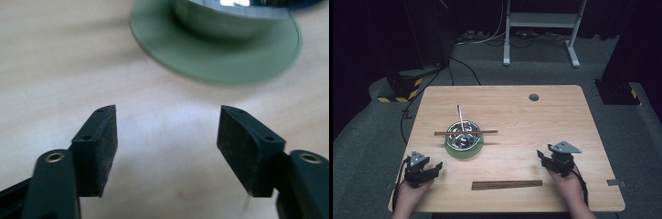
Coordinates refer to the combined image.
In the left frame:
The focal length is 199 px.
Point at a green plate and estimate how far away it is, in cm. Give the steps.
Pixel: (210, 55)
Opposite edges: (132, 32), (296, 56)
Apparent span = √((296 - 132)² + (56 - 32)²) = 166 px
Real span ≈ 14.0 cm
Depth = focal length × real span / apparent span = 199 × 14.0 / 166 = 16.8 cm
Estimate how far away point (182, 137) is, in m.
0.127
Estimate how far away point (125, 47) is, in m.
0.167
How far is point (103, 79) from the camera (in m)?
0.149
